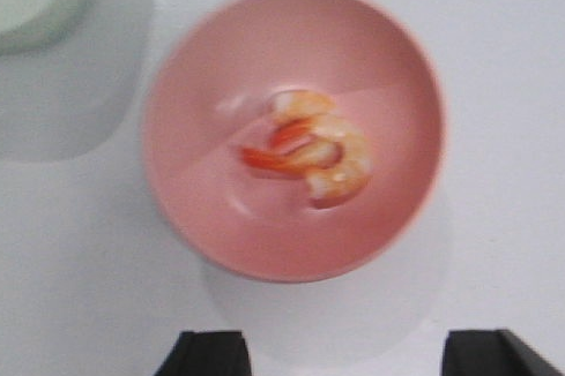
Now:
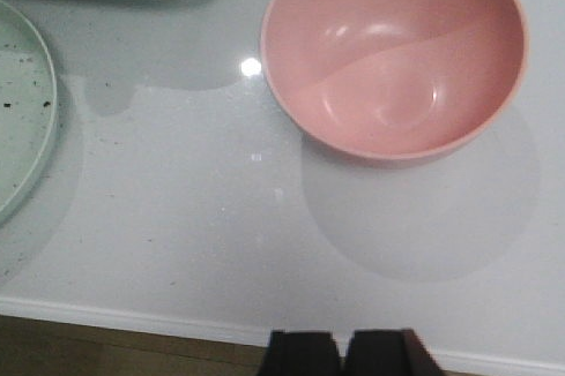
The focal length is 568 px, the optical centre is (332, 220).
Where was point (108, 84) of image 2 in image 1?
out of view
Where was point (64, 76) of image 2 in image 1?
out of view
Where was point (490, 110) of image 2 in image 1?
[400, 222]
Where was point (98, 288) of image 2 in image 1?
out of view
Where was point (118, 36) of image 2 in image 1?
out of view
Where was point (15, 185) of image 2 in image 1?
out of view
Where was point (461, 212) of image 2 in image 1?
[371, 301]
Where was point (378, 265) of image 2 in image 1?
[284, 363]
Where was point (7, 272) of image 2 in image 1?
out of view
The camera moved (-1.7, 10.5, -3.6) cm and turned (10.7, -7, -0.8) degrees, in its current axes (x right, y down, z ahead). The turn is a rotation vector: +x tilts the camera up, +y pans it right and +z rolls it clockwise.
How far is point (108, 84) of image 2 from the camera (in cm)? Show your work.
In image 1: out of view, so can't triangulate
Depth by eye ≈ 35.9 cm
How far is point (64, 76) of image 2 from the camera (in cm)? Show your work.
In image 1: out of view, so can't triangulate
Depth by eye ≈ 36.1 cm
